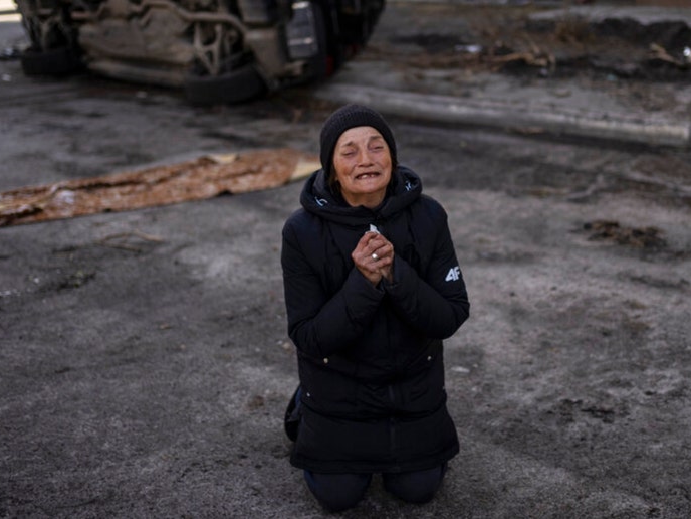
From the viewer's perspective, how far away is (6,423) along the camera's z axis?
3.78 metres

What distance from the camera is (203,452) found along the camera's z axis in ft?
11.6

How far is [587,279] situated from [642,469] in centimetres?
181

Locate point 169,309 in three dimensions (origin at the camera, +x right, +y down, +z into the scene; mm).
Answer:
(-933, 263, 4871)

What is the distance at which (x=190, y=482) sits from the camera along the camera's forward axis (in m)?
3.34

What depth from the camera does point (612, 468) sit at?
3265mm

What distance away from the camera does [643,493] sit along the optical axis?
310 cm

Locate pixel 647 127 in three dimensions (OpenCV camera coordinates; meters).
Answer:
(2.48, -1.09, 7.44)

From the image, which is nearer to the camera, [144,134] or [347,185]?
[347,185]

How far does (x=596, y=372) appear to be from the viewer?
3943 millimetres

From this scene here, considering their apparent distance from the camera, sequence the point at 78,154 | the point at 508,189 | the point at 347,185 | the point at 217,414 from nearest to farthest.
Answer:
the point at 347,185 < the point at 217,414 < the point at 508,189 < the point at 78,154

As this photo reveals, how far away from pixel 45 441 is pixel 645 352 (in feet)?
8.49

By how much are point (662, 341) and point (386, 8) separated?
35.5 feet

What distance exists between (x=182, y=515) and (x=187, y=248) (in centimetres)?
278

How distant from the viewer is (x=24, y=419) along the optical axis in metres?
3.81

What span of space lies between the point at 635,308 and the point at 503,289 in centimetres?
70

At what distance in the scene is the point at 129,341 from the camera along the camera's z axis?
452 centimetres

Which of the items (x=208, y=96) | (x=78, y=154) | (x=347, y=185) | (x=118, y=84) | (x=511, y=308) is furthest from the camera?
(x=118, y=84)

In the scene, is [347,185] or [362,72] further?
[362,72]

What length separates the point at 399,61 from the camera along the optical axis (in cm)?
1085

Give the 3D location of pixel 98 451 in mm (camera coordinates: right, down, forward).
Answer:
(-953, 740, 3564)

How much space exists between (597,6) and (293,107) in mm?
5065

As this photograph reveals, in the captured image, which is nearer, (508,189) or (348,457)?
(348,457)
